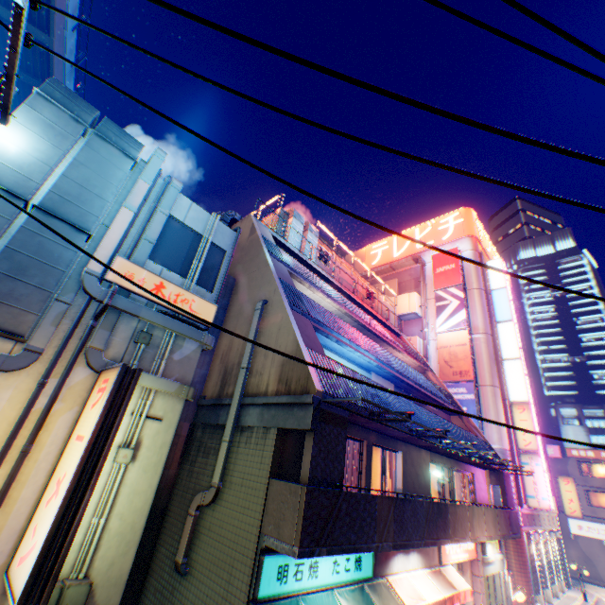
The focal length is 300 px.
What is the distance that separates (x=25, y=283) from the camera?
572 centimetres

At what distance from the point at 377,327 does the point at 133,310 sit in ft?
50.1

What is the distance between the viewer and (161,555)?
27.9 ft

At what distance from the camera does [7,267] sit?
559 centimetres

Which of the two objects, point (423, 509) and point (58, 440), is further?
point (423, 509)

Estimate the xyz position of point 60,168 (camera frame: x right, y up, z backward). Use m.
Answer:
(-5.61, 3.09, -7.00)

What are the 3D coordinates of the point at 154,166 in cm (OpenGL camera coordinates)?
(-407, 373, -833)

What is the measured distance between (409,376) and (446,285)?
16.3 m

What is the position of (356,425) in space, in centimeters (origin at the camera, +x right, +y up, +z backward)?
(185, -421, -1031)

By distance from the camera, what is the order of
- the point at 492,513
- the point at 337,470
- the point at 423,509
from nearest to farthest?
the point at 337,470 < the point at 423,509 < the point at 492,513

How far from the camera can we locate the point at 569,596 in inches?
928

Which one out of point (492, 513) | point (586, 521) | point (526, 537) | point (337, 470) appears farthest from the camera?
point (586, 521)

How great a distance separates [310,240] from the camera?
65.1 ft

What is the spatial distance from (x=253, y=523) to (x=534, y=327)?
83387 millimetres

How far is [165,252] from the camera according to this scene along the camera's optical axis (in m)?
8.47

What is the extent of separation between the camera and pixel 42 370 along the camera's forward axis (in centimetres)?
597

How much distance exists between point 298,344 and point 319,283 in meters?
8.19

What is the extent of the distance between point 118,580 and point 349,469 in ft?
21.5

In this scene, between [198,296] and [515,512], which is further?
[515,512]

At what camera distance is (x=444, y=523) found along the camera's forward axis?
34.4 ft

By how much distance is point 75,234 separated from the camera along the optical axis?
21.3 feet

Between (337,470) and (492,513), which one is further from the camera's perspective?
(492,513)

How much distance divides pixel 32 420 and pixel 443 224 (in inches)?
1435
